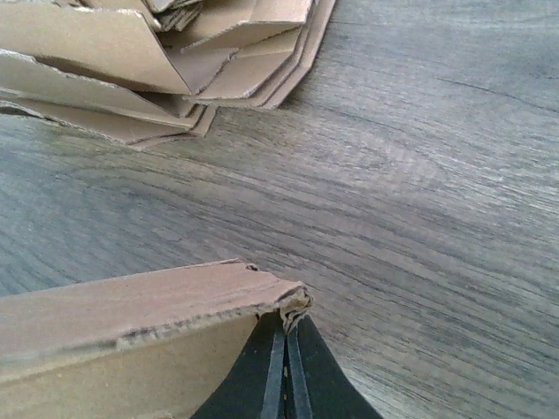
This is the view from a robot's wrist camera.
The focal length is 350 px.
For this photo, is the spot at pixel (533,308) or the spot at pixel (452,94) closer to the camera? The spot at pixel (533,308)
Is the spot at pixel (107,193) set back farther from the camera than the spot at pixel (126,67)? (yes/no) Yes
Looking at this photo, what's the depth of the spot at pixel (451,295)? 17.3 centimetres
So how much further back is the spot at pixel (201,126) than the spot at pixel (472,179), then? 5.3 centimetres
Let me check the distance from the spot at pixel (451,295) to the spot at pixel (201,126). 19.0 centimetres
